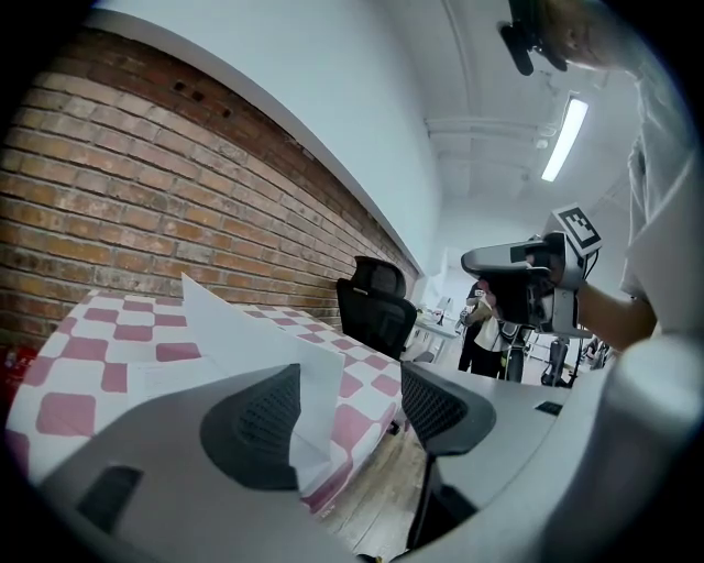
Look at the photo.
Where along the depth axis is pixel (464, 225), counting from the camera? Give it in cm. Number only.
270.7
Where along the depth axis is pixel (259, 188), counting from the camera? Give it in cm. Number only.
51.0
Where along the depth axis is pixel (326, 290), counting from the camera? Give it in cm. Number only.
96.6
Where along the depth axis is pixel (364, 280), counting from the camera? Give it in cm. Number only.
80.5
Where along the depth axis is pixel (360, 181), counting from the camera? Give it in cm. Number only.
74.9
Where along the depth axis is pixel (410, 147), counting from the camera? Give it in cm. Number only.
112.4
